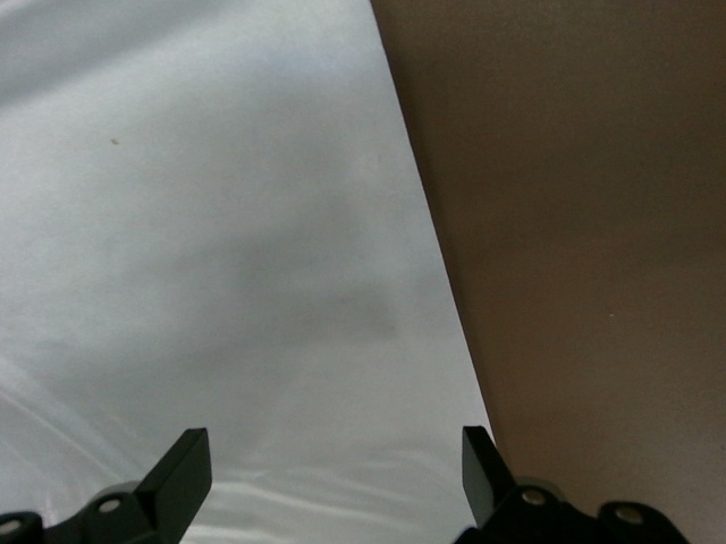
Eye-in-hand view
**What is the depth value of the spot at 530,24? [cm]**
18.5 cm

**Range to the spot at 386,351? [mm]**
271 mm

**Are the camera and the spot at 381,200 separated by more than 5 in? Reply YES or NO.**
YES

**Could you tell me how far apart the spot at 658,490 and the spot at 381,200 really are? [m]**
0.276 m

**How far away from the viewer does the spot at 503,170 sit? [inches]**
8.4 in

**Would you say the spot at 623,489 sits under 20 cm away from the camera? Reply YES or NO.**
NO

